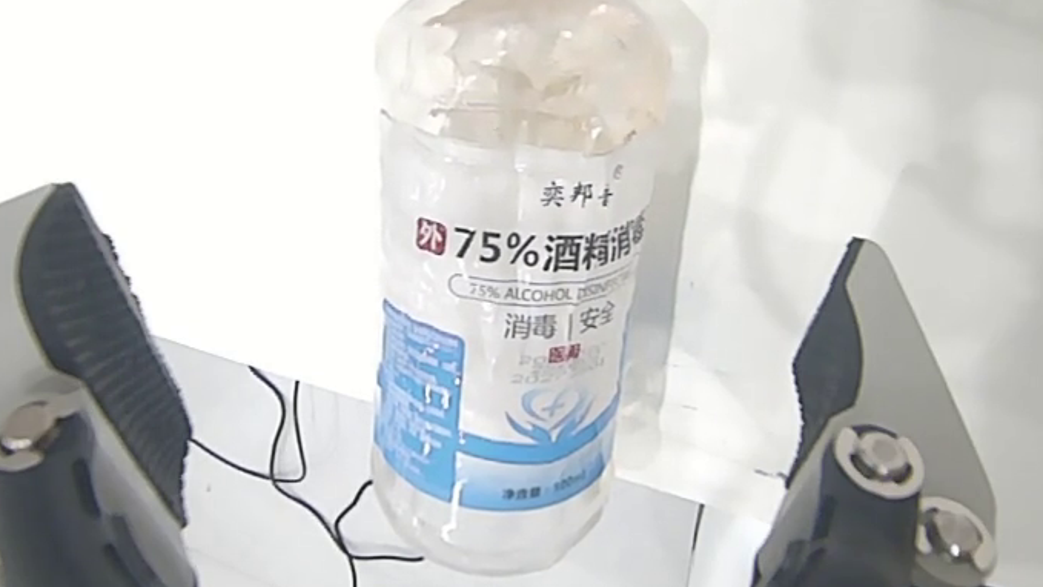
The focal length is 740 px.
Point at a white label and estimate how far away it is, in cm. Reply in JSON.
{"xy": [506, 255], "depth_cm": 15.3}
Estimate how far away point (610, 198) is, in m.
0.153
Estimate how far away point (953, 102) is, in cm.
16.0
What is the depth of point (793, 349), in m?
0.195
